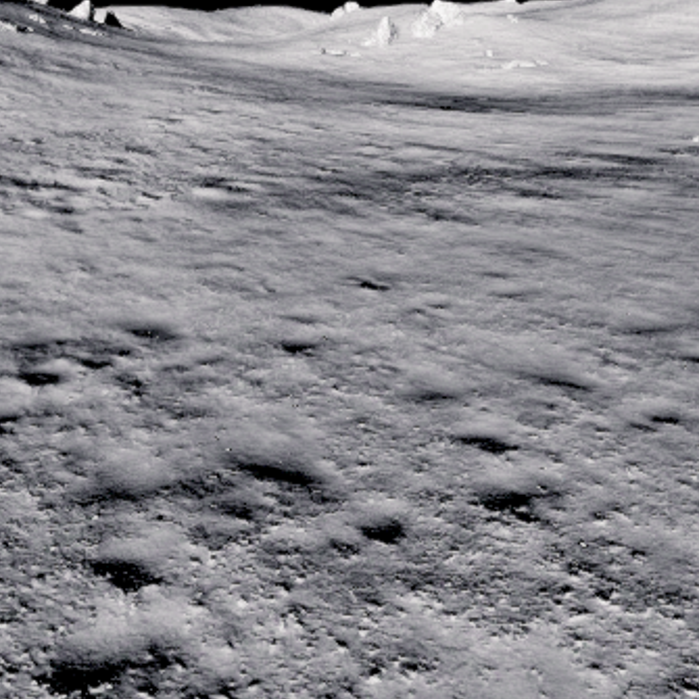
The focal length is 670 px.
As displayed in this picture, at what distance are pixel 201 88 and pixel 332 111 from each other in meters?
9.24

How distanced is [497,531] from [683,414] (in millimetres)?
3461

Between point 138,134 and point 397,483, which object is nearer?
point 397,483

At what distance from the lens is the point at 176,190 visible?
18.2 m

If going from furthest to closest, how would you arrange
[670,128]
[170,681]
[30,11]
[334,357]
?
[30,11] > [670,128] > [334,357] > [170,681]

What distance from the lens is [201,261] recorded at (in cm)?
1312

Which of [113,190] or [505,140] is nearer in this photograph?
[113,190]

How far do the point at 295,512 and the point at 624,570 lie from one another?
295 centimetres

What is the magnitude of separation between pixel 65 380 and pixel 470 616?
237 inches

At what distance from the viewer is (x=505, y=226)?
15.8 metres

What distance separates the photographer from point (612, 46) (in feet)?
225

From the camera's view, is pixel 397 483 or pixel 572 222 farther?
pixel 572 222

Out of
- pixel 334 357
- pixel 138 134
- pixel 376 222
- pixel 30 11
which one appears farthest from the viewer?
pixel 30 11

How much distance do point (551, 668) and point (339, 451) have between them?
10.4ft

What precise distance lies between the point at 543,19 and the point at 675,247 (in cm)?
7473

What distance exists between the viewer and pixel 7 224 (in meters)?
15.1

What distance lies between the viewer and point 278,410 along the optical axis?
808cm

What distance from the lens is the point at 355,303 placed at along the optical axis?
1132 centimetres

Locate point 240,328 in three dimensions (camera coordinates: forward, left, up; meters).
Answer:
(10.27, 1.71, 0.30)

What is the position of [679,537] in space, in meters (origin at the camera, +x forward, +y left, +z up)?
(6.28, -2.99, -1.74)

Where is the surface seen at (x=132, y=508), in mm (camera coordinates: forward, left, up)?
(6272, 2135, -1558)

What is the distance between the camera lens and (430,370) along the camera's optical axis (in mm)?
9177

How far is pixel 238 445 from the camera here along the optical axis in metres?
7.35
